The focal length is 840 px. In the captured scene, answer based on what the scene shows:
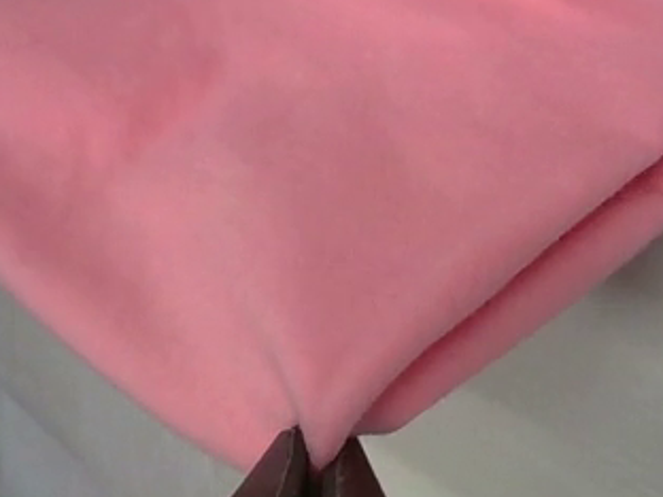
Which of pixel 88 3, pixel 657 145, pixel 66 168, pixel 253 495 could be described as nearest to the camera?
pixel 253 495

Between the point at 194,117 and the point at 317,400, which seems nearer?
the point at 317,400

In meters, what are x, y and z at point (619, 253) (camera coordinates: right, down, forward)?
(0.059, 0.001, 0.170)

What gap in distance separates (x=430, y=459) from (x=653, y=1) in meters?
0.149

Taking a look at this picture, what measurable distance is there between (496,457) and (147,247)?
121mm

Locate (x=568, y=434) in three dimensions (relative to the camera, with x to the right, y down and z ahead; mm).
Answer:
(65, 51, 222)

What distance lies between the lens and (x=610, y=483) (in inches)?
8.47

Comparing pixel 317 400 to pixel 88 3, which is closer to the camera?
pixel 317 400

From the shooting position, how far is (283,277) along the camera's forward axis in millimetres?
164

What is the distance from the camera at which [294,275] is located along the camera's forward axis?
0.164 m

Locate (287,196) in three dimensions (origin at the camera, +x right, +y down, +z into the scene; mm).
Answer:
(-9, -11, 181)

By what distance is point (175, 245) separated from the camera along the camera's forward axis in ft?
0.597

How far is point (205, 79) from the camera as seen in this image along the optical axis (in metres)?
0.212

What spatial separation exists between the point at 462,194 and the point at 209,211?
54mm

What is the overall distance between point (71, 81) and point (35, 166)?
24 millimetres

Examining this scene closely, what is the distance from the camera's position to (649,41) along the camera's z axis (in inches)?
6.67

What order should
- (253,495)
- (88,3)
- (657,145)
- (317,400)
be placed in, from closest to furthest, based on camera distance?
1. (253,495)
2. (317,400)
3. (657,145)
4. (88,3)

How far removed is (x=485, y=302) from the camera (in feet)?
0.508

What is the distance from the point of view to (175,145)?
0.656 ft

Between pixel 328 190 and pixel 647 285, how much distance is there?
0.082m

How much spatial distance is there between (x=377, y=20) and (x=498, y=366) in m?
0.099

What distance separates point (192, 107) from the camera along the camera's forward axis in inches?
8.14

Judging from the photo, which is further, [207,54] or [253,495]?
[207,54]
